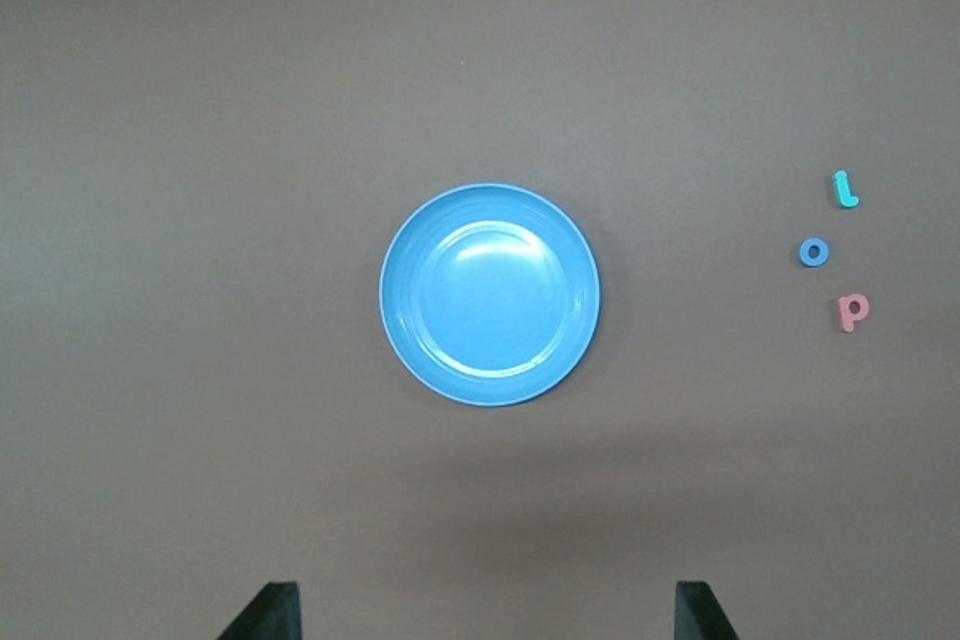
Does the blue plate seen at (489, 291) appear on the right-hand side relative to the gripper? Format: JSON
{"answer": false}

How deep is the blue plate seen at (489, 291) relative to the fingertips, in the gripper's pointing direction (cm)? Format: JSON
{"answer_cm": 42.6}

